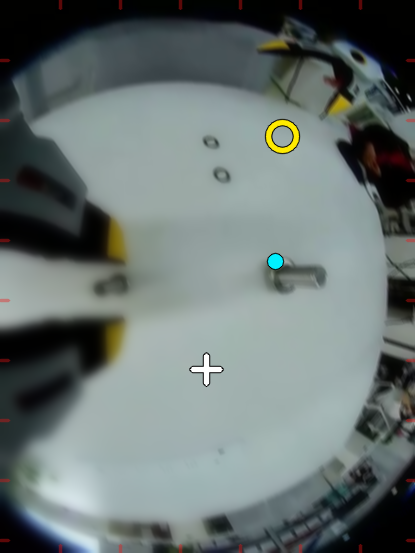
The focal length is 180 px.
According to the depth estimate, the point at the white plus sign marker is 17.9 cm from the camera.
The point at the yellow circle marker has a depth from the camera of 19.2 cm.
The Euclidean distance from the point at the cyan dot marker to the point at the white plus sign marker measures 13.9 cm.
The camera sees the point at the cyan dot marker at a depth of 19.1 cm.
